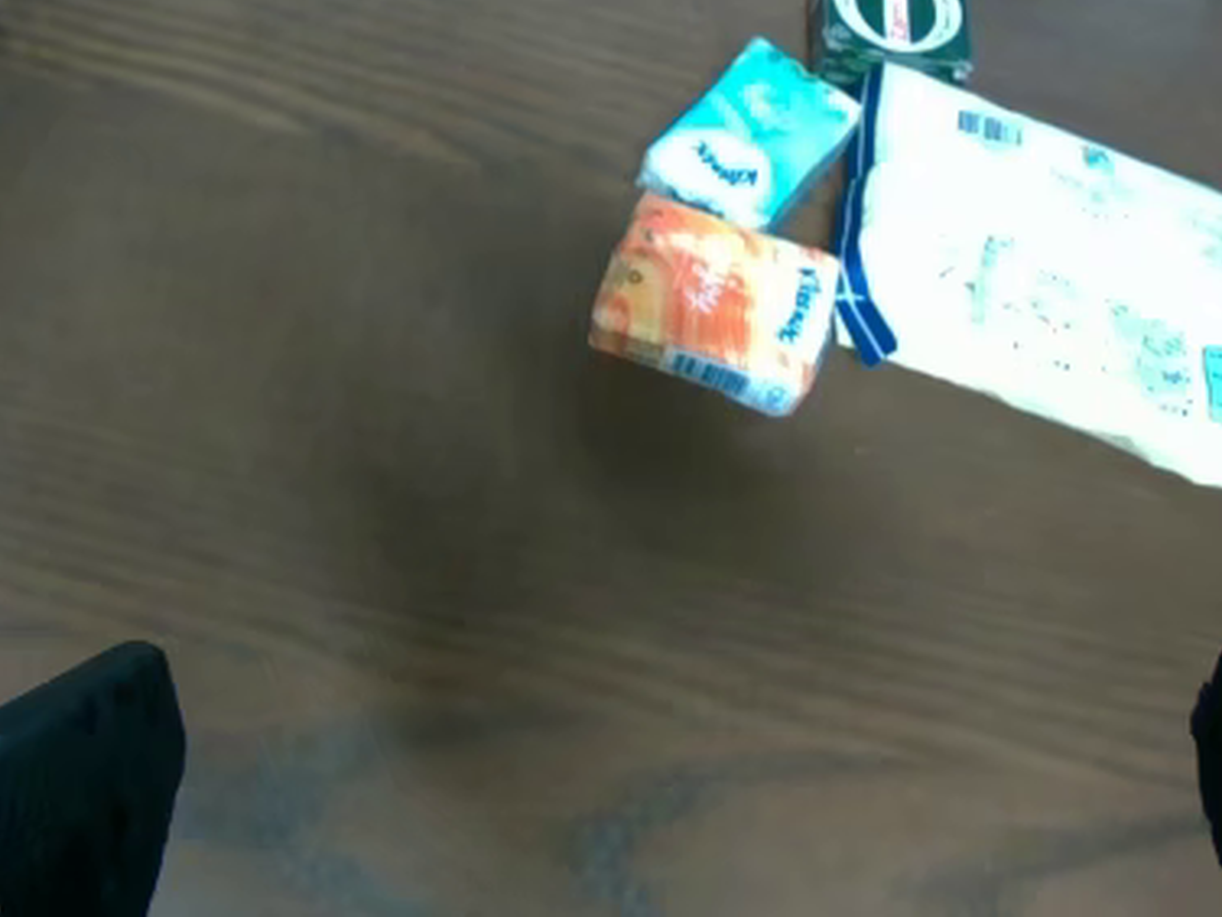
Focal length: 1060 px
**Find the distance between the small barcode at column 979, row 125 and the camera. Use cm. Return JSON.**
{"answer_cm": 38.3}

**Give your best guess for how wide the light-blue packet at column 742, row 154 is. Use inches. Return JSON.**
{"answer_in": 1.9}

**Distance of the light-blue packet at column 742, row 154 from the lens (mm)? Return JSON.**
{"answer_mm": 370}

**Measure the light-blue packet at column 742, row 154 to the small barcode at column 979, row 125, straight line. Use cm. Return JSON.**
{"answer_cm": 8.9}

